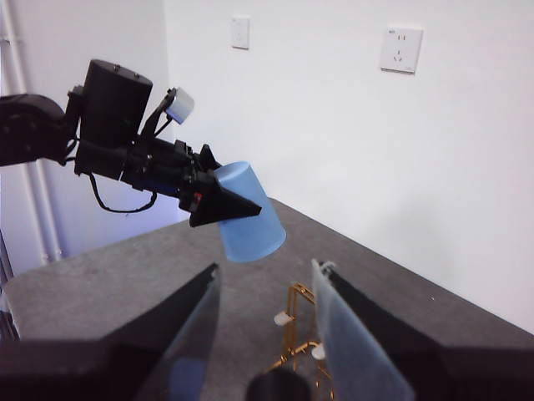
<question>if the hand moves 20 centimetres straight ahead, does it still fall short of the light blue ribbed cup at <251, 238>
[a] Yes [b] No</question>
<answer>a</answer>
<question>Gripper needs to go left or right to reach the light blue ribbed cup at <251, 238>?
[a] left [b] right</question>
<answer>a</answer>
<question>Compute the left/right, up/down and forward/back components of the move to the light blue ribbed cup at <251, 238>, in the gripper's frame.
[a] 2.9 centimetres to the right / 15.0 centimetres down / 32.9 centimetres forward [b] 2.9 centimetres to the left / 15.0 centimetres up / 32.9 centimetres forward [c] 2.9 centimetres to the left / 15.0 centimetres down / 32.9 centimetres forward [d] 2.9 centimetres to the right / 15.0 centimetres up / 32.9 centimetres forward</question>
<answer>c</answer>
